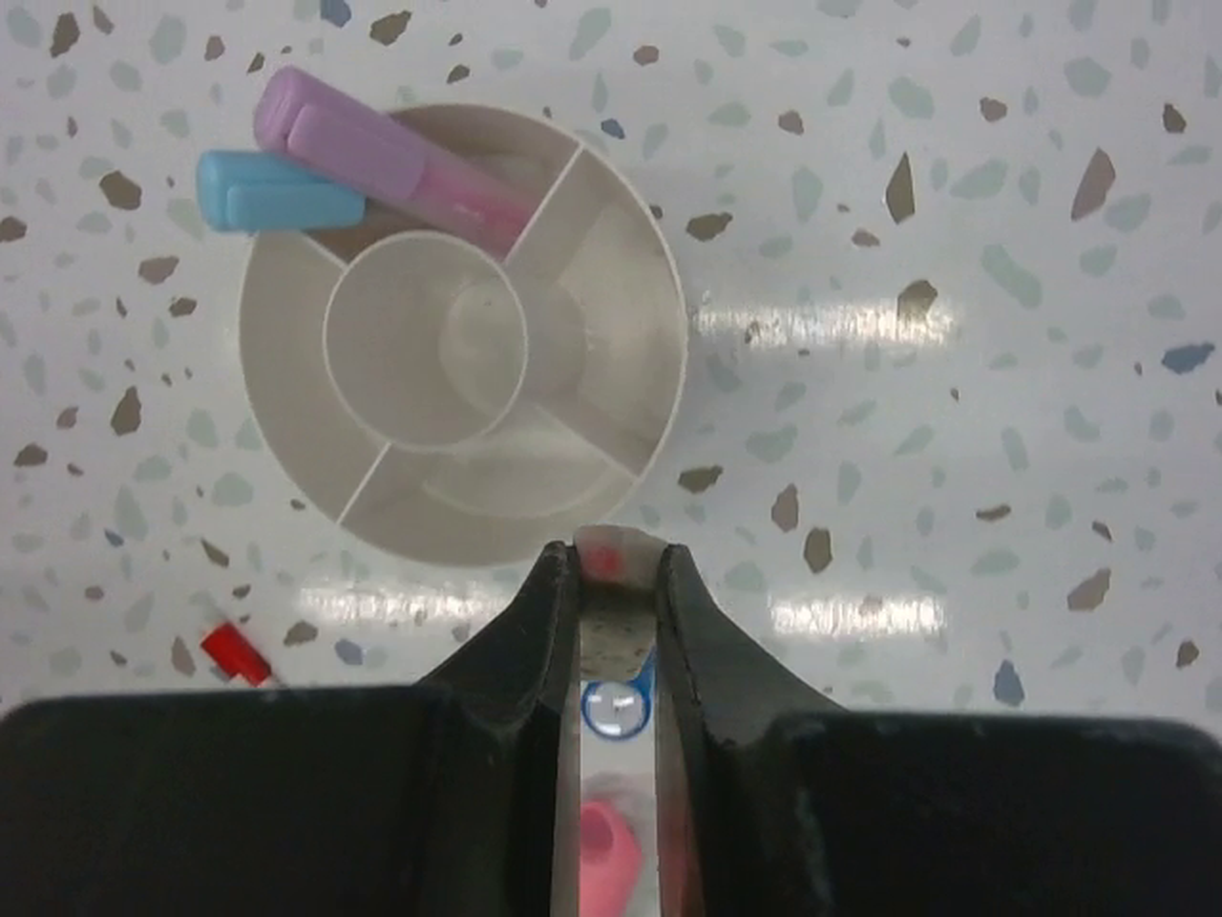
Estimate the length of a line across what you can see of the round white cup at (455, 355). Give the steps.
Actual span ~ 6.4 cm
Endpoints: (333, 294), (531, 394)
Span in the image = sqrt((531 - 333)**2 + (394 - 294)**2) = 222 px
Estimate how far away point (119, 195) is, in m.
0.342
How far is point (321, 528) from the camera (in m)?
0.355
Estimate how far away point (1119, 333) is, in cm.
30.4
